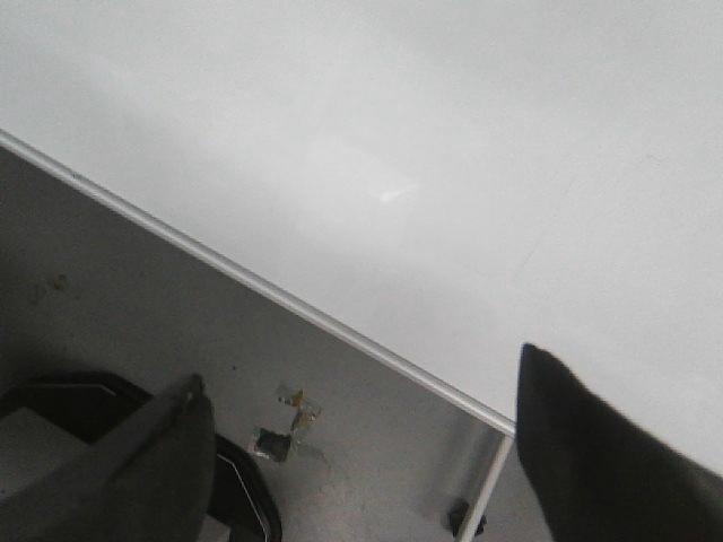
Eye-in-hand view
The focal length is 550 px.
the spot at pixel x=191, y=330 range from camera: 45.1 inches
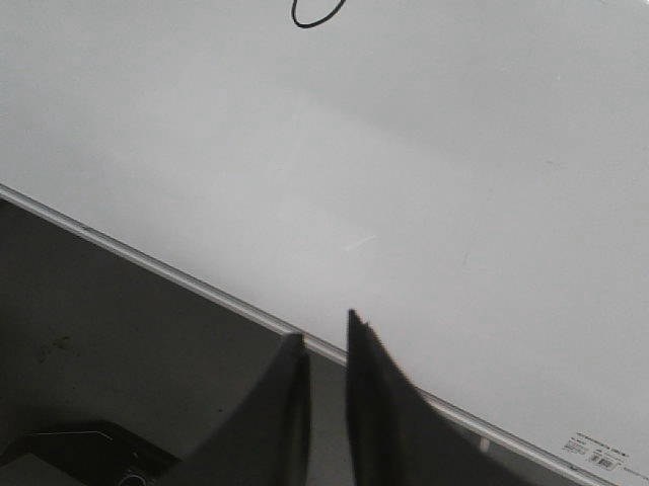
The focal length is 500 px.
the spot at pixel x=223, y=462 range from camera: 2.6 inches
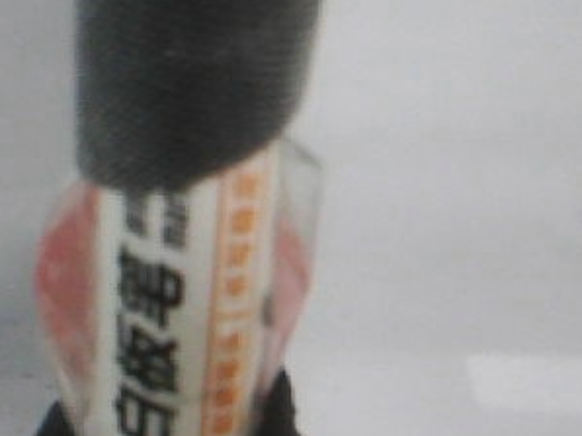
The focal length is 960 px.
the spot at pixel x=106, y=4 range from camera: 3.1 inches
